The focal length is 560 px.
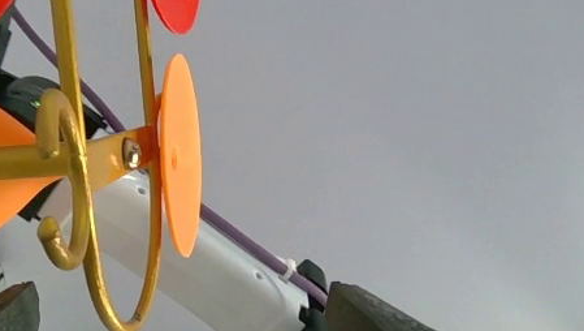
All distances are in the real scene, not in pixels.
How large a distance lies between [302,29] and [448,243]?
326mm

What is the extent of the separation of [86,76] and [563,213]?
0.604m

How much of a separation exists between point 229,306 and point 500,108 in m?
0.465

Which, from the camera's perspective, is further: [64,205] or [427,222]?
[427,222]

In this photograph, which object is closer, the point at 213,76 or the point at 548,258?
the point at 213,76

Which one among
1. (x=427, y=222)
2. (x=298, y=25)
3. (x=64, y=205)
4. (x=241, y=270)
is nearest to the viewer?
(x=64, y=205)

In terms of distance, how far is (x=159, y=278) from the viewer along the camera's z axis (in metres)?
0.345

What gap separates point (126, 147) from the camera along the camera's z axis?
0.216 meters

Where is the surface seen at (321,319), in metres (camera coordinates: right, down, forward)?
(0.019, 0.101, 0.368)

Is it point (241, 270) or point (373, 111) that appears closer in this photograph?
point (241, 270)

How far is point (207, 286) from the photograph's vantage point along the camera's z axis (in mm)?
348

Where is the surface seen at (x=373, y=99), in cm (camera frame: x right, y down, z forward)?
(9.1, -7.4, 68.5)

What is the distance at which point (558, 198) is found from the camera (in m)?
0.736

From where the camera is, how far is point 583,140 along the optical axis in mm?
714

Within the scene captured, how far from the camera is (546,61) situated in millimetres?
683

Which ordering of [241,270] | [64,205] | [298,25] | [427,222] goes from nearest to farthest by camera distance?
[64,205] → [241,270] → [298,25] → [427,222]

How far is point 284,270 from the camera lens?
0.384m

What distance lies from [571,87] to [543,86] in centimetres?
3.1

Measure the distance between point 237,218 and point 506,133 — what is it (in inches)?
13.08

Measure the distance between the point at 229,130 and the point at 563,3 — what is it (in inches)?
15.00

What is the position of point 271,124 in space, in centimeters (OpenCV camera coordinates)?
(-2.8, -4.8, 68.7)

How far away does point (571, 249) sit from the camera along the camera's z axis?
2.494 feet

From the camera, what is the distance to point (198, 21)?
2.115 ft
